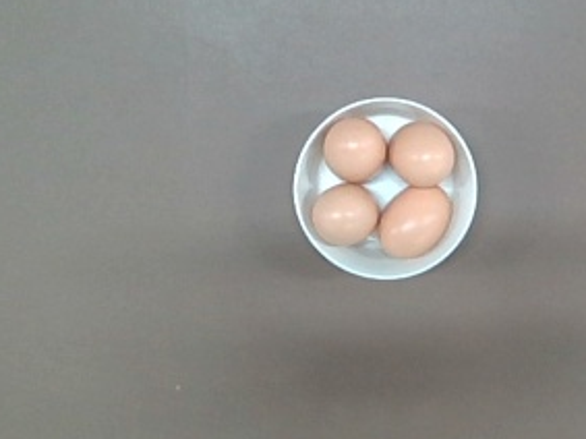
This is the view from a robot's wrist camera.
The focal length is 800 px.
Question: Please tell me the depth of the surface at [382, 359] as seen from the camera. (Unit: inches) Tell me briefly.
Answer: 23 inches, roughly.

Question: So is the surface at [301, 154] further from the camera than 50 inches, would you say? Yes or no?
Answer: no

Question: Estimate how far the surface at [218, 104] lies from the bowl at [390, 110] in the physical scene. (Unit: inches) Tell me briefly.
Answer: Best guess: 5 inches.

